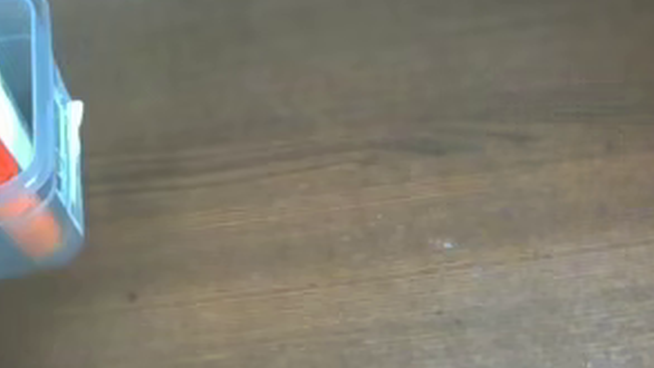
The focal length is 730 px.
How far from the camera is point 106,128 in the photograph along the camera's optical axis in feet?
1.47

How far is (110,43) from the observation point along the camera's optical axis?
0.48 meters

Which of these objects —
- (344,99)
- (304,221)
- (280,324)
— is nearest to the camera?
(280,324)

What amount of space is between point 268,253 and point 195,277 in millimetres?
43

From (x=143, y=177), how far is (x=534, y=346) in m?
0.24

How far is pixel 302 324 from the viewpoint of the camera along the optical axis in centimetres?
38.4

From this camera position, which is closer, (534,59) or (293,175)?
(293,175)

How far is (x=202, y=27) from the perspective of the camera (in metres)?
0.49

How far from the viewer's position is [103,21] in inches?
19.38

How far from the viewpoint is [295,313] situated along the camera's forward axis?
387 mm

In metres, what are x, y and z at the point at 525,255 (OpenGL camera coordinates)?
(0.107, -0.039, -0.406)

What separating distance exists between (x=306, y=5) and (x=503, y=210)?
19.5cm

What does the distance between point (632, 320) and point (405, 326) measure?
0.12 m

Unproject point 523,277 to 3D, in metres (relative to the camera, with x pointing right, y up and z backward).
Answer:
(0.104, -0.050, -0.400)

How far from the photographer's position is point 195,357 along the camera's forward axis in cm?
37.4

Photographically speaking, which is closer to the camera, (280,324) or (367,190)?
(280,324)

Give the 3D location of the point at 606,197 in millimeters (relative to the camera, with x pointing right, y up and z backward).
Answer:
(156, -7, -425)

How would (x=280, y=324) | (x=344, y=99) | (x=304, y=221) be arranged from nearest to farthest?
(x=280, y=324) → (x=304, y=221) → (x=344, y=99)

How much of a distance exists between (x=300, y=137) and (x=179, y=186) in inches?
3.11

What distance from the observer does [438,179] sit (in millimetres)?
430

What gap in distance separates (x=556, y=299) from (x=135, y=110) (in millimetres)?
273

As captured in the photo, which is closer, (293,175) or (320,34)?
(293,175)

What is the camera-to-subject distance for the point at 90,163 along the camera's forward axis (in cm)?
43.3
